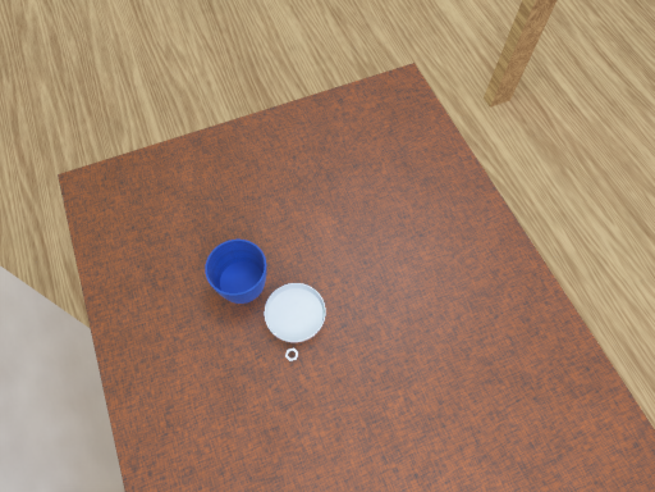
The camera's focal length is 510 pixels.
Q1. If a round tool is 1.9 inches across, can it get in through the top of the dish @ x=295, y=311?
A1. Yes.

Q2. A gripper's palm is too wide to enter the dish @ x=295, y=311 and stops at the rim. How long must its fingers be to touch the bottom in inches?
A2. 0.5

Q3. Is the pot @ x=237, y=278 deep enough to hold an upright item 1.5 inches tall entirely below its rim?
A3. Yes.

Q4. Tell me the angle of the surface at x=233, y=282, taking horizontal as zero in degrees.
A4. 0

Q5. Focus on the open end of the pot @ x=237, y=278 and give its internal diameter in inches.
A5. 3.7

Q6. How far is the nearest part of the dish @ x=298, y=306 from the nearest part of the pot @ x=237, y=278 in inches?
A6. 0.7

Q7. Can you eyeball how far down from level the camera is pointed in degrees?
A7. 64

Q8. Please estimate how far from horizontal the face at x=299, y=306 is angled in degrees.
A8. 0

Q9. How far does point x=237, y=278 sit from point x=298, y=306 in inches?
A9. 4.8

